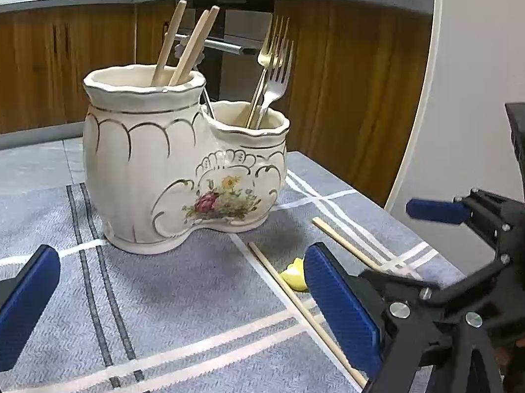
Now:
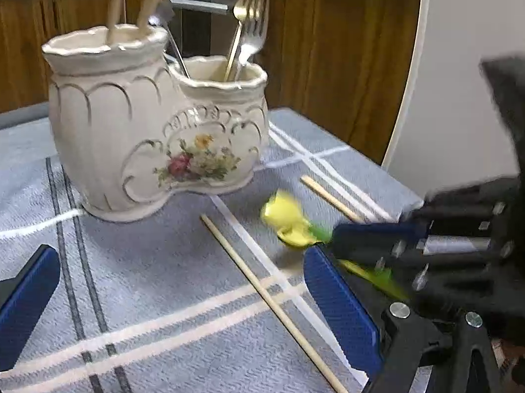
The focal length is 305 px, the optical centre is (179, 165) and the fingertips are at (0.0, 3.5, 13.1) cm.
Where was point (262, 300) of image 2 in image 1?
[279, 331]
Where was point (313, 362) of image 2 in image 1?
[327, 386]
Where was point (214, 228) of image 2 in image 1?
[233, 263]
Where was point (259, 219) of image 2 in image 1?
[274, 257]
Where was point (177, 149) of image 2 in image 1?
[206, 188]
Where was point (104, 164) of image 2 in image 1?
[138, 199]
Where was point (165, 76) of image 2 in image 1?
[199, 119]
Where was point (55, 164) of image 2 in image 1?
[77, 193]
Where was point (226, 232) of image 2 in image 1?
[245, 268]
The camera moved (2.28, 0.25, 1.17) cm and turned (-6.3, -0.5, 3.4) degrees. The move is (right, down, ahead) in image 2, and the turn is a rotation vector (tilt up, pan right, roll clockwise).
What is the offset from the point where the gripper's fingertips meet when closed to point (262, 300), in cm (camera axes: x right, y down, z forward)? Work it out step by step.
Match in image 1: (279, 331)
Lens distortion: too large to triangulate
Depth ≈ 17.0 cm
Right of the camera ≈ 5.1 cm
Down from the camera ≈ 8.4 cm
From the fingertips = (right, down, depth) − fingertips = (5.1, 8.4, 17.0) − (0.0, 3.5, 13.1) = (5.1, 4.9, 3.9) cm
Between the fingers? no
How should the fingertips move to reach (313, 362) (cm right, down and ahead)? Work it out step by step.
Match in image 1: (327, 386)
Lens distortion: too large to triangulate
Depth ≈ 13.0 cm
Right of the camera ≈ 7.4 cm
Down from the camera ≈ 10.9 cm
From the fingertips = (right, down, depth) − fingertips = (7.4, 10.9, 13.0) − (0.0, 3.5, 13.1) = (7.4, 7.4, -0.1) cm
Between the fingers? no
